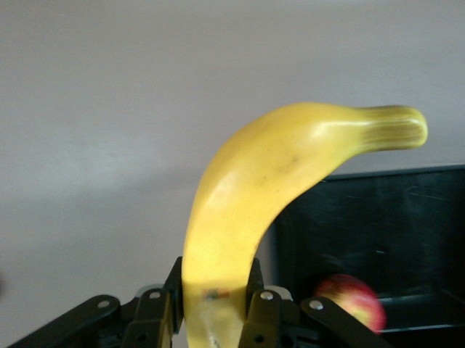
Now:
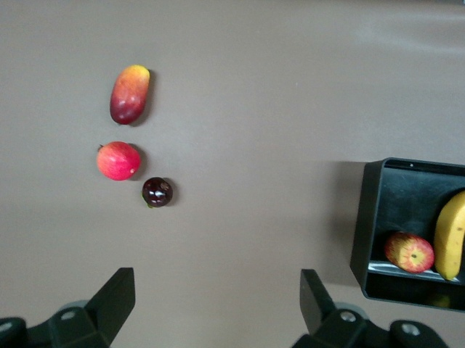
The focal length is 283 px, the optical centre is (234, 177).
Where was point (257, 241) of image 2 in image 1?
hidden
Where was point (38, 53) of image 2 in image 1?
out of view
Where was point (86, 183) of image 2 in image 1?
out of view
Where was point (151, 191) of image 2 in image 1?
out of view
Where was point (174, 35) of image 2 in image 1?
out of view
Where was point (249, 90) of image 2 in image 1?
[68, 105]
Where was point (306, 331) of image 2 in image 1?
on the gripper
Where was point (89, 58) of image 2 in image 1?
out of view
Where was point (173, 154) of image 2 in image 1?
out of view
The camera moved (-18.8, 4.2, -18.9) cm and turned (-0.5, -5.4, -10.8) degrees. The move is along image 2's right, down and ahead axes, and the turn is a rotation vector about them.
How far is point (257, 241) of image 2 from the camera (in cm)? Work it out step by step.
In image 1: hidden, so can't triangulate
Depth by eye ≈ 58.6 cm
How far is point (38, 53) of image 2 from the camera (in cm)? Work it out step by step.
In image 1: out of view, so can't triangulate
Depth by eye ≈ 59.6 cm
